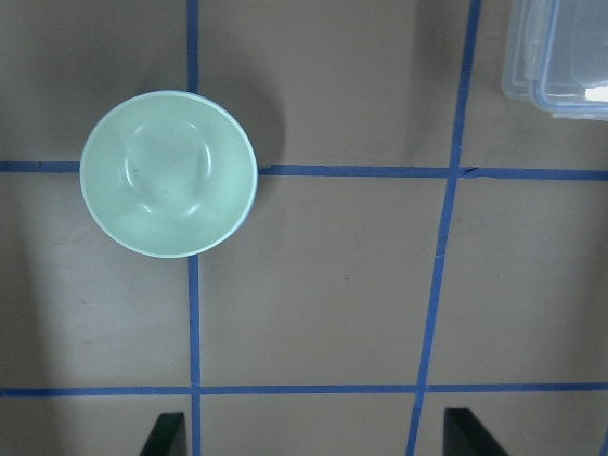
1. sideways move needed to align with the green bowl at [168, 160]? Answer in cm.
left: 10.8
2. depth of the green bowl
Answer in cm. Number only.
44.9
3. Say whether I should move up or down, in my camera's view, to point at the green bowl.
up
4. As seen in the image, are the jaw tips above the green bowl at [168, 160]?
no
